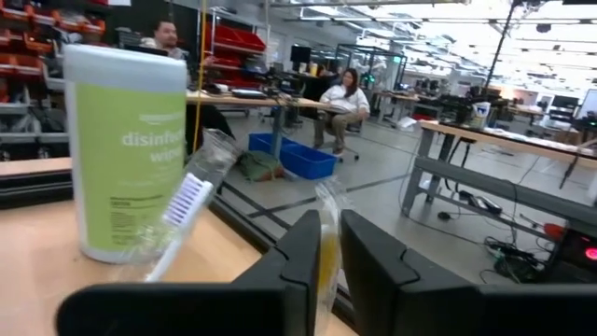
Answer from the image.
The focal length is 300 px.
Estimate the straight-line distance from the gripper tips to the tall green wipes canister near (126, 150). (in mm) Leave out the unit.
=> 244
